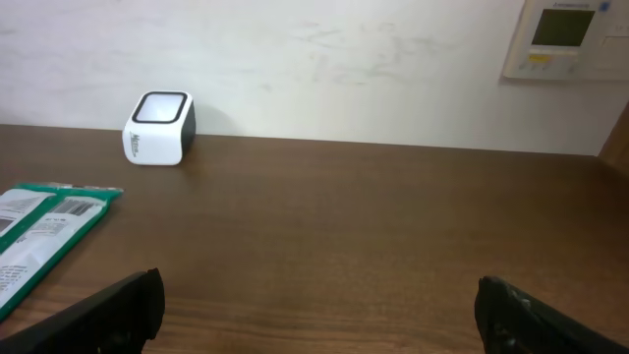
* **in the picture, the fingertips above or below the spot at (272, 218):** below
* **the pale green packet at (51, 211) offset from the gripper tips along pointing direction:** 9.6 in
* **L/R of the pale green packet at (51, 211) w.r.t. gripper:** left
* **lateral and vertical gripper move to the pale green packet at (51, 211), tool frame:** left by 12.0 in, down by 4.7 in
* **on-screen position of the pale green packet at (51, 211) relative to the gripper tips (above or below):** above
